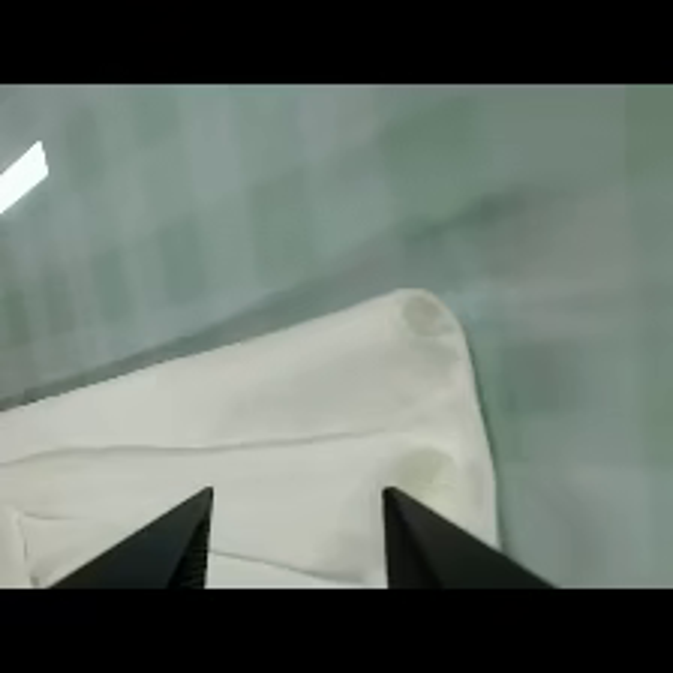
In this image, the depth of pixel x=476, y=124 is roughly 200 millimeters.
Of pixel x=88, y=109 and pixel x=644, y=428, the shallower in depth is pixel x=644, y=428.
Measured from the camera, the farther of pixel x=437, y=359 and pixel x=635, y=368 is pixel x=437, y=359.
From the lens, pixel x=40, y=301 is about 465 millimeters away.
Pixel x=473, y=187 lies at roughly 205 millimeters from the camera.
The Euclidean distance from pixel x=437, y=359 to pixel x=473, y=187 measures 57 millimeters.
